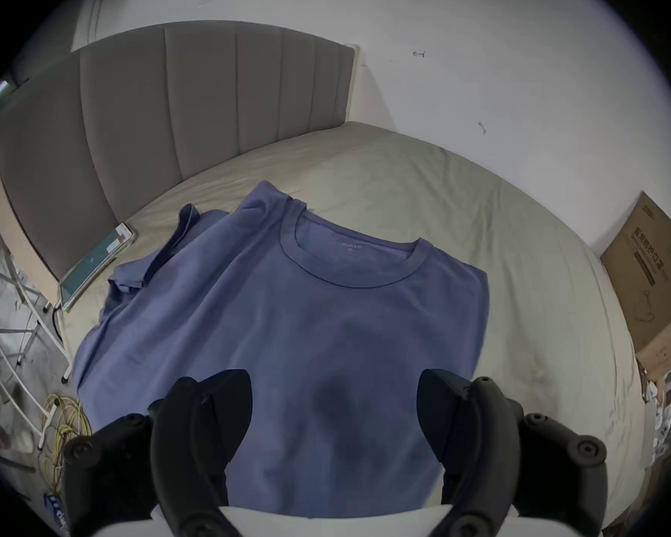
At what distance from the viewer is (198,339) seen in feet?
0.523

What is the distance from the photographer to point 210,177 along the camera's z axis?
1.195 ft

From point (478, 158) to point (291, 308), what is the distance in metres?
0.988

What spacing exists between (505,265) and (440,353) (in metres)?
0.231

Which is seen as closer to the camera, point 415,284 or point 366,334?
point 366,334

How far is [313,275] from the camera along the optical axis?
0.229 m

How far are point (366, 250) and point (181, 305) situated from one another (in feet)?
0.698

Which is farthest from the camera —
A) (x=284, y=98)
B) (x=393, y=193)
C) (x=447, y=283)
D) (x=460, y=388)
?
(x=284, y=98)

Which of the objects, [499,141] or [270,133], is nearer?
[270,133]

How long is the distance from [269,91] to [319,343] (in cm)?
59.2

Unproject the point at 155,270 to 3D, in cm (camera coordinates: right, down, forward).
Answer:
(-17.9, 0.0, 16.9)

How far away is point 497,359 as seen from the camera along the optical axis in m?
0.181

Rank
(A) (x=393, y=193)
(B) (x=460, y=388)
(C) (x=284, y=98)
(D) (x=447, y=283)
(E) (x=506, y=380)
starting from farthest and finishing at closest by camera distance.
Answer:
(C) (x=284, y=98), (A) (x=393, y=193), (D) (x=447, y=283), (E) (x=506, y=380), (B) (x=460, y=388)

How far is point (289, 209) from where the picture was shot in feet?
0.942

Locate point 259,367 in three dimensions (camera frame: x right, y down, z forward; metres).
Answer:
(-0.062, 0.079, 0.157)

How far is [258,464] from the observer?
4.13 inches

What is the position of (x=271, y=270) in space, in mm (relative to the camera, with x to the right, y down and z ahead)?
(-69, 2, 226)

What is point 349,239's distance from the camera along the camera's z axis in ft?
0.903

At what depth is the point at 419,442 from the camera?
0.126 m

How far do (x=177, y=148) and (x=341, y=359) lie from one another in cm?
45.7

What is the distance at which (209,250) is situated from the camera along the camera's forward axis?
19.5cm

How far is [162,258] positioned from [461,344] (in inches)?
12.66
